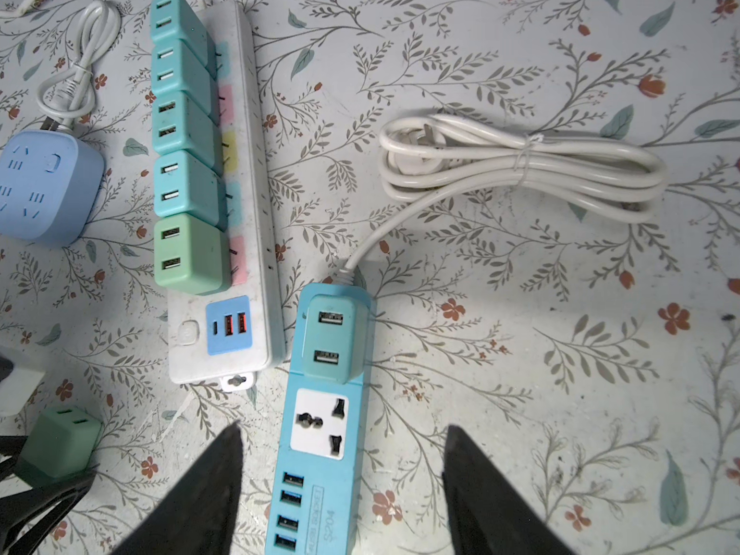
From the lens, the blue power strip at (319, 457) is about 19.5 cm away.
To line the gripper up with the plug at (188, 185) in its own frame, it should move 9.4 cm to the left and 3.5 cm up.
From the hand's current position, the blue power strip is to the left.
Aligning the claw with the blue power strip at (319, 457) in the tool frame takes 1.2 cm to the left and 10.0 cm down.
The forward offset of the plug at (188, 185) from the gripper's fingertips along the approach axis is 14.0 cm.
